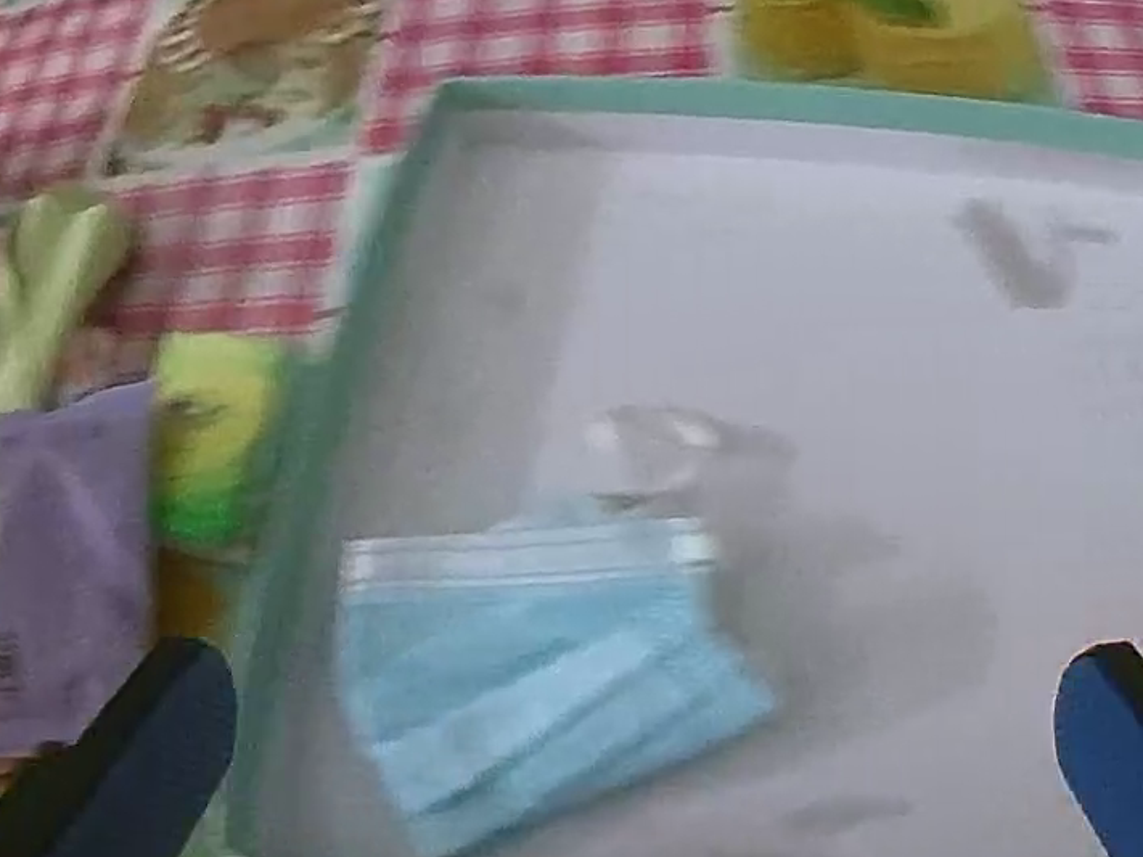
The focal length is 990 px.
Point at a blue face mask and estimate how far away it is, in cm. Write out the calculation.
Location: (524, 669)
Edge pixels: (492, 530), (592, 797)
Size in the image = sqrt((592 - 492)^2 + (797 - 530)^2) = 285 px
Real size ≈ 6.6 cm
Distance = focal length * real size / size in the image = 990 * 6.6 / 285 = 22.9 cm
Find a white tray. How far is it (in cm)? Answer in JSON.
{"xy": [1142, 423], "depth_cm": 24.7}
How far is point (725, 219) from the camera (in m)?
0.29
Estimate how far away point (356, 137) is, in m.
0.33
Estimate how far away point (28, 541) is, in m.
0.23
